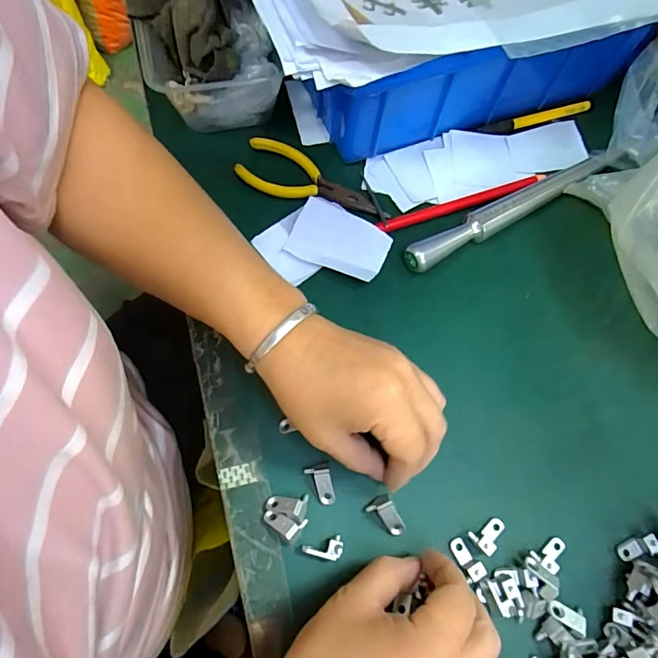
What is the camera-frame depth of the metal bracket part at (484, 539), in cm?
27.3
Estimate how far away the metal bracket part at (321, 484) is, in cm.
27.7
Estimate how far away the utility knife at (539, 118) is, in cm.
39.9
